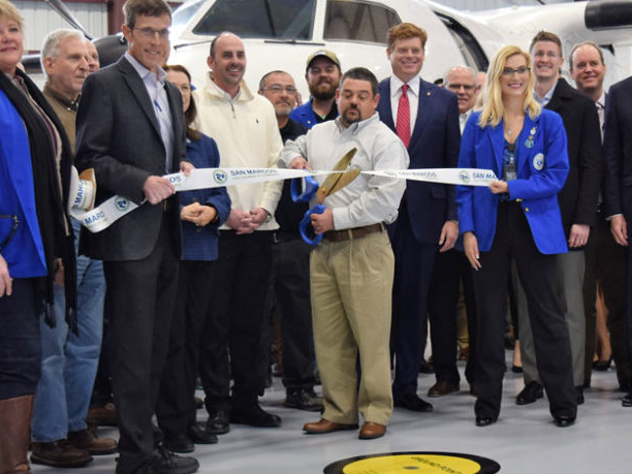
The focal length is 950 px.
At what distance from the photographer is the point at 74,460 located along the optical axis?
4.06 meters

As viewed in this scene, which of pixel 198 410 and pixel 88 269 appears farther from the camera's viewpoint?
pixel 198 410

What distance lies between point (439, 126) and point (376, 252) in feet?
3.18

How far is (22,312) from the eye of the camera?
3266mm

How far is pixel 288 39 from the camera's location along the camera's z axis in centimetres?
764

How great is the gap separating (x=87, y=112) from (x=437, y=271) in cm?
251

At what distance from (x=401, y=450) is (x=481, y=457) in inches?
14.6

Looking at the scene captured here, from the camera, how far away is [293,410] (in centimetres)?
515

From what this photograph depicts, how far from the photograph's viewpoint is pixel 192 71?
707 cm

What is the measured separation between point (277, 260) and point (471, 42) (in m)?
4.83

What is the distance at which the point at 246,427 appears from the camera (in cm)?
474

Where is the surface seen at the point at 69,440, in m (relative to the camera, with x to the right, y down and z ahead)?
(-1.10, 0.91, 4.33)

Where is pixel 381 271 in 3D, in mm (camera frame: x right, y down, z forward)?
(305, 158, 4404)

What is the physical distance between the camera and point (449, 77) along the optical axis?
6.03 m

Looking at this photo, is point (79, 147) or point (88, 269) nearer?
point (79, 147)

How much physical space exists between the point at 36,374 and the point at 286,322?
204cm

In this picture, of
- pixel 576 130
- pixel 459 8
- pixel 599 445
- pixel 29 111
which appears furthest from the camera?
pixel 459 8

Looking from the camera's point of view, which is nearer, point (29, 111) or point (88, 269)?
point (29, 111)

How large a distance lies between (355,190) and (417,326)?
0.96 metres

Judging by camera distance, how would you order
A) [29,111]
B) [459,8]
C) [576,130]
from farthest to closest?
[459,8], [576,130], [29,111]

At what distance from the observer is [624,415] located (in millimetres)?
4648

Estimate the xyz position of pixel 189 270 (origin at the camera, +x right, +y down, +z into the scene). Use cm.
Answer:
(-55, 14, 422)

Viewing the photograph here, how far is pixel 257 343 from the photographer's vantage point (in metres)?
4.80
